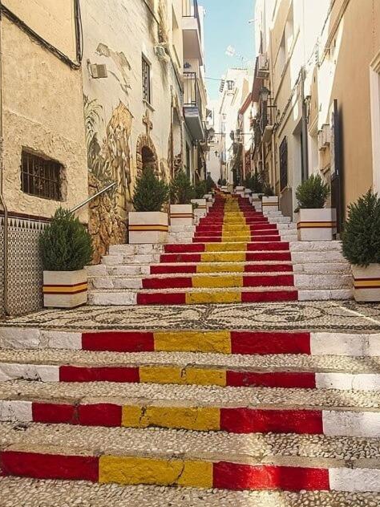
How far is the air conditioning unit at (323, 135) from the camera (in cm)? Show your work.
Endpoints: (324, 123), (324, 147)
Actual span ~ 39.9 cm
Span in pixels = 147 - 123 = 24 px
Focal length ~ 410 px
Distance from the camera = focal length * actual span / span in pixels = 410 * 39.9 / 24 = 681.6 cm
